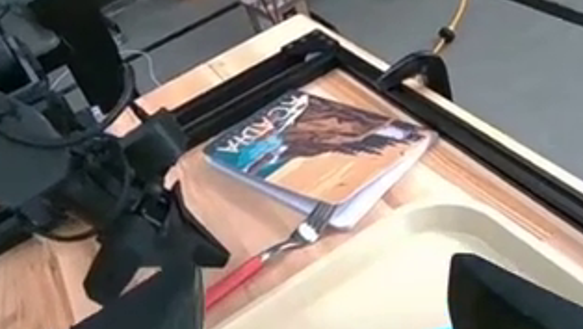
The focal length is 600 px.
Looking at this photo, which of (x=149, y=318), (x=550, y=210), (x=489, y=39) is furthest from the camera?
(x=489, y=39)

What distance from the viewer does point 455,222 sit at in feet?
1.744

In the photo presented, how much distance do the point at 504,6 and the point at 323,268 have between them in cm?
227.4

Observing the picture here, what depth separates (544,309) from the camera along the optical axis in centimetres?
8.1

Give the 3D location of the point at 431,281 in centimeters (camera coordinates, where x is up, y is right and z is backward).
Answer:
(-9.6, 11.5, -49.5)

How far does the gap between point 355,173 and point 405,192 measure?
0.194 feet

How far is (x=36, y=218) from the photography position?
673 millimetres

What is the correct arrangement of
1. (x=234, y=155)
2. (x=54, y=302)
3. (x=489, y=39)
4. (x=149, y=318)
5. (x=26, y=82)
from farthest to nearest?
(x=489, y=39) → (x=234, y=155) → (x=54, y=302) → (x=26, y=82) → (x=149, y=318)

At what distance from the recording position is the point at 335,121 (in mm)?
700

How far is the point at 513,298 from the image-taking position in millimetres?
85

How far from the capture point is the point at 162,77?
2.744 meters

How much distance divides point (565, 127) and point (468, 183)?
4.794 ft

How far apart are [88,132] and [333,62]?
0.458m

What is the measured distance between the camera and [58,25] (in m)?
0.986

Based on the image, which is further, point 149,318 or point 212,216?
point 212,216

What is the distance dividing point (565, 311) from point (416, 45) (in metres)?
2.496

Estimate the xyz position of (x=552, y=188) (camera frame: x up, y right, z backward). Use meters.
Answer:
(-0.021, 0.225, -0.524)

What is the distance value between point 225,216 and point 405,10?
7.597ft

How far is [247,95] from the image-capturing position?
0.780 metres

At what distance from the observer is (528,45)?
2251 mm

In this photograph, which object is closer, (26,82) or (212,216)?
(26,82)

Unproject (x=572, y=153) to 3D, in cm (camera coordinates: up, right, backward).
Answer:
(3.2, 82.2, -177.5)

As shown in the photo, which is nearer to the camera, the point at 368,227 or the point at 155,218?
the point at 155,218
